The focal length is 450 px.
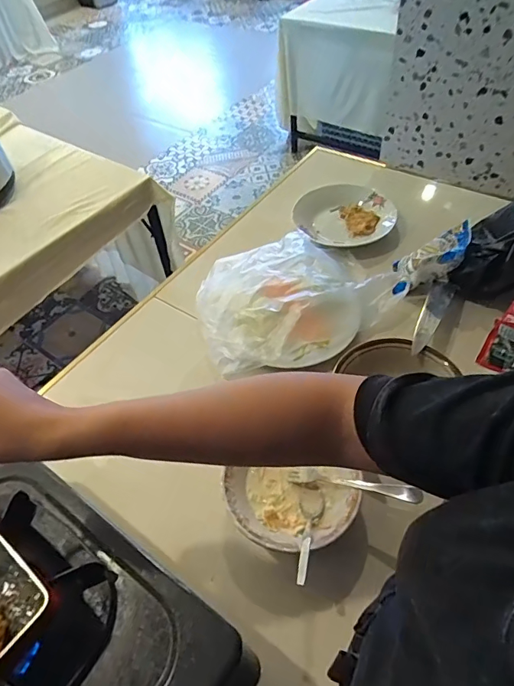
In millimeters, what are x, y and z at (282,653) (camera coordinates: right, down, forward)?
(28, 333, 487)

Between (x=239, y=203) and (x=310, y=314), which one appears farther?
(x=239, y=203)

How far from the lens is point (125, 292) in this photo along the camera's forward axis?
2201 mm

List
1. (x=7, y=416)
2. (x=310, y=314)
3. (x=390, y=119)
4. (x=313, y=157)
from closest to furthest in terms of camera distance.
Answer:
(x=7, y=416) → (x=310, y=314) → (x=313, y=157) → (x=390, y=119)

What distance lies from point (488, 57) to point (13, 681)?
1.92m

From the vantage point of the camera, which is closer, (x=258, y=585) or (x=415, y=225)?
(x=258, y=585)

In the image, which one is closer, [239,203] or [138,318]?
[138,318]

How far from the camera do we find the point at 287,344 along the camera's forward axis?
0.69 meters

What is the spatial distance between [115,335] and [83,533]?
39.6cm

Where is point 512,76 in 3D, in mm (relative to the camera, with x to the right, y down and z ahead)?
(839, -874, 1488)

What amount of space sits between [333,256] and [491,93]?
119.3 centimetres

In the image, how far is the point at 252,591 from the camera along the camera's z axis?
52.4cm

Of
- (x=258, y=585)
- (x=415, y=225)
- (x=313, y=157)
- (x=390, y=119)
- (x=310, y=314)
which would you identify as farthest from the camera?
(x=390, y=119)

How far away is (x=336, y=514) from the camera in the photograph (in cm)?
53.0

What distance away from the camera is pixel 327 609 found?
51.0 cm

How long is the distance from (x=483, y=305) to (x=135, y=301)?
5.593 feet

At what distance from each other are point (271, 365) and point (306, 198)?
1.549 feet

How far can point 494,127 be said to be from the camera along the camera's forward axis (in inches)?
64.23

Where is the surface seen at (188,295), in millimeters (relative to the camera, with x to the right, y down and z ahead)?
(-127, -87, 841)

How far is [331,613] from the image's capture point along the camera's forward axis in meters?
0.51

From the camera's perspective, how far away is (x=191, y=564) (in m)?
0.55

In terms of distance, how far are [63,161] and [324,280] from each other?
1298 mm

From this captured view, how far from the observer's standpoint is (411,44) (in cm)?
161.2
